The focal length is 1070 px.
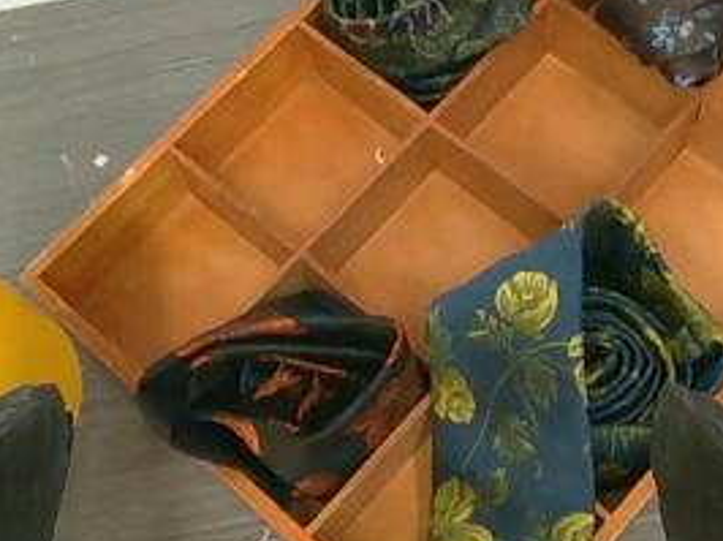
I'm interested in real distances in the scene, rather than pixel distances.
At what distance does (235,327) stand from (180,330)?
9.5 cm

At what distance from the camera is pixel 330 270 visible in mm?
487

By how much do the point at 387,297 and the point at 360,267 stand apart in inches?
0.79

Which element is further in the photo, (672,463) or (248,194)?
(248,194)

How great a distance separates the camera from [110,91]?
556 mm

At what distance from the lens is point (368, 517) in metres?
0.443

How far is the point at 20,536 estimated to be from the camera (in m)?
0.131

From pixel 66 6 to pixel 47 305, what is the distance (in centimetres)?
19.8

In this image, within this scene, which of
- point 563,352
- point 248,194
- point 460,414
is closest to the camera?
point 563,352

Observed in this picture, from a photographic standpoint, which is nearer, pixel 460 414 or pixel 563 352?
pixel 563 352

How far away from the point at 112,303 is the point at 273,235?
0.299ft

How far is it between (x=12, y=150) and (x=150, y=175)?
108 mm

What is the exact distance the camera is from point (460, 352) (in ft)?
1.329

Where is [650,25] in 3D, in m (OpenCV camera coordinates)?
(0.120, -0.101, 0.442)

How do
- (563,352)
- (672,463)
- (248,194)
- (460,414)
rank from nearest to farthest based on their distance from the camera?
1. (672,463)
2. (563,352)
3. (460,414)
4. (248,194)

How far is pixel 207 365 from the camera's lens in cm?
41.8

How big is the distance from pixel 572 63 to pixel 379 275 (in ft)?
0.467

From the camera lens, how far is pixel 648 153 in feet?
1.496

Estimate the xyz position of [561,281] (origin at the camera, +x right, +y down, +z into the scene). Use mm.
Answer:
(72, 4, 386)

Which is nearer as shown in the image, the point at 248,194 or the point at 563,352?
the point at 563,352

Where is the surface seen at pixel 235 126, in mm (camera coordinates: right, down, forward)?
(-60, -69, 513)

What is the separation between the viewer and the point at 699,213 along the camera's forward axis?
0.482 metres

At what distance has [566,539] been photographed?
38.5 cm
